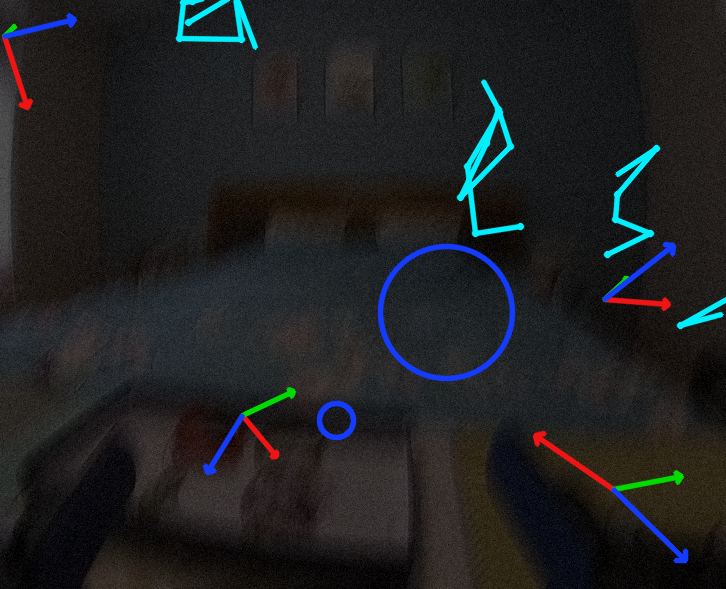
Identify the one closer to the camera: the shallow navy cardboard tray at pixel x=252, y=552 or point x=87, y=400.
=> The shallow navy cardboard tray at pixel x=252, y=552 is nearer the lens.
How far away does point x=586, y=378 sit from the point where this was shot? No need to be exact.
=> Around 0.8 m.
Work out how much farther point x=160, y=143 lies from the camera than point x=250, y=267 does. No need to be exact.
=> Around 0.7 m, I think.
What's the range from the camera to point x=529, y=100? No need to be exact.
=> Roughly 2.2 m from the viewpoint.
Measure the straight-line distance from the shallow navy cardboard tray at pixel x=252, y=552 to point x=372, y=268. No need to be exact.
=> Somewhere around 1.8 m.
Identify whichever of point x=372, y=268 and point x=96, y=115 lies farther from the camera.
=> Point x=96, y=115, I'd say.
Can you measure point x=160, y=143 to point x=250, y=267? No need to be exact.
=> Around 1.4 m, point to point.
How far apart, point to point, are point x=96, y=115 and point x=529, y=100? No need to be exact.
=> My estimate is 2.9 m.
